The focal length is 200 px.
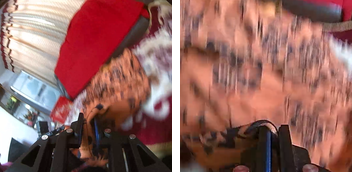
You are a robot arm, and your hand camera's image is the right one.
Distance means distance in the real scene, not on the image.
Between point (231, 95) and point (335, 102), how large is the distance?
20.5 centimetres

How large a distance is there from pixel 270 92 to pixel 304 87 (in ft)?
0.243

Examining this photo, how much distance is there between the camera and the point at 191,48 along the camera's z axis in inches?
9.70

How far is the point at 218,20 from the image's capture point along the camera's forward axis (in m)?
0.296

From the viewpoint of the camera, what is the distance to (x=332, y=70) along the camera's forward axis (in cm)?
40.4

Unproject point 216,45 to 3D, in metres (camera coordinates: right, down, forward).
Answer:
(-0.068, -0.056, 0.266)

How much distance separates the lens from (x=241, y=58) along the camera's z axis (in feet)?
0.919

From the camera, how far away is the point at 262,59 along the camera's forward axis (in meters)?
0.302

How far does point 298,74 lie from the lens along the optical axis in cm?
33.4

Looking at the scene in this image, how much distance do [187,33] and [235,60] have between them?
0.253 feet

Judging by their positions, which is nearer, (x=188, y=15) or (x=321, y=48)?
(x=188, y=15)

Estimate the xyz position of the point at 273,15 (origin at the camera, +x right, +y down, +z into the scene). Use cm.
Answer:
(1.4, -13.8, 37.3)

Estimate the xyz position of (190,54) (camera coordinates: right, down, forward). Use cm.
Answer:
(-9.6, -4.0, 24.2)

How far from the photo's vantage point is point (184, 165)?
0.205 meters

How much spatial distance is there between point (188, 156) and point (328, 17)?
65.2 cm

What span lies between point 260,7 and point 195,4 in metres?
0.123

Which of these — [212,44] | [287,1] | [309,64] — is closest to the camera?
[212,44]

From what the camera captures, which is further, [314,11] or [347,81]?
[314,11]

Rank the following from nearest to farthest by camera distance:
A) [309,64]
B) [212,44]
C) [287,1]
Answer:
[212,44] → [309,64] → [287,1]

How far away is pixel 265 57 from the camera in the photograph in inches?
12.07

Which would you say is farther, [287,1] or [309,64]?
[287,1]

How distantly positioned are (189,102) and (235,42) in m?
0.118

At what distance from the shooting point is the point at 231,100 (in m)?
0.236
